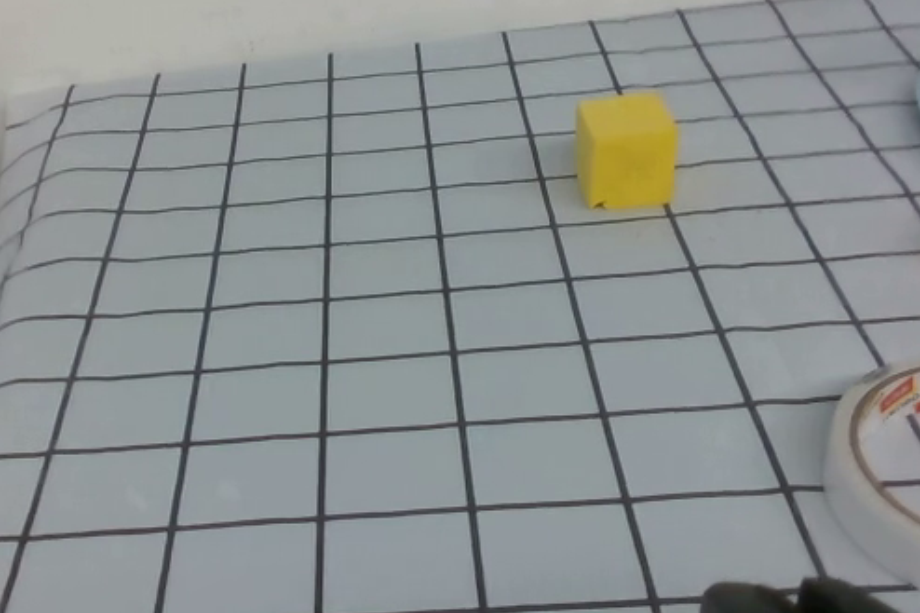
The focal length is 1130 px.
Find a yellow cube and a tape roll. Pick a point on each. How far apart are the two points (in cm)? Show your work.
Yellow cube: pixel (626, 149), depth ≈ 48.1 cm
Tape roll: pixel (896, 459), depth ≈ 36.8 cm
Difference in the image plane ≈ 13.6 cm
Depth difference = 48.1 - 36.8 = 11.3 cm
Distance = √(difference in the image plane² + depth difference²) = √(13.6² + 11.3²) = 17.7 cm
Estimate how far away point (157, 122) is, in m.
0.614
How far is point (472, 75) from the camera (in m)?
0.624
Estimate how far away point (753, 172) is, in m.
0.517
